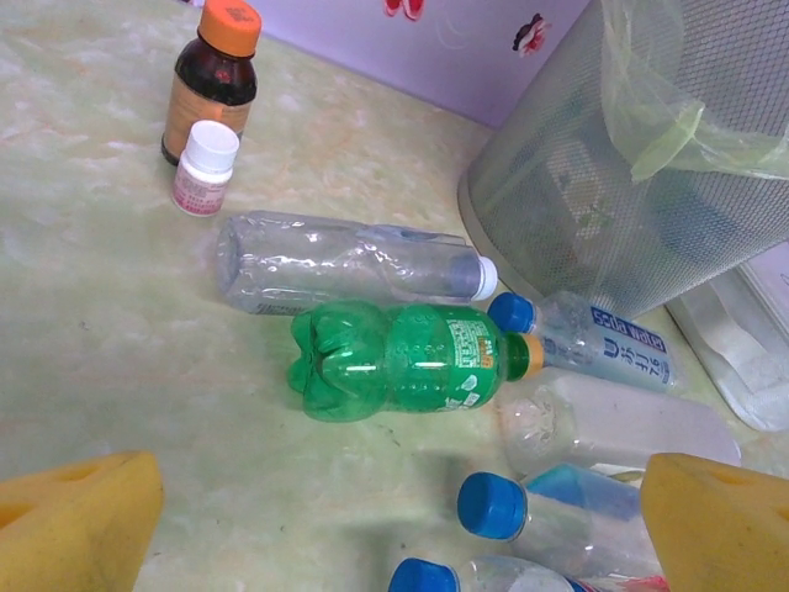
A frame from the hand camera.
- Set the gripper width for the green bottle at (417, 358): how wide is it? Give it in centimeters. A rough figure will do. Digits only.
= 5
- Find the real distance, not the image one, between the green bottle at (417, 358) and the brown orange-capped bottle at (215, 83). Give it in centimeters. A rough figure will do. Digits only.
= 18
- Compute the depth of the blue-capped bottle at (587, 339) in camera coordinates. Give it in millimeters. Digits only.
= 330
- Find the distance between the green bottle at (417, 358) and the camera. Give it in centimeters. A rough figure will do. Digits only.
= 24
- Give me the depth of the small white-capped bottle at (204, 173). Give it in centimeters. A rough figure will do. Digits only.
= 26
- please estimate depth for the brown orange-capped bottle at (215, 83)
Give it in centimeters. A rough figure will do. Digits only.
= 25
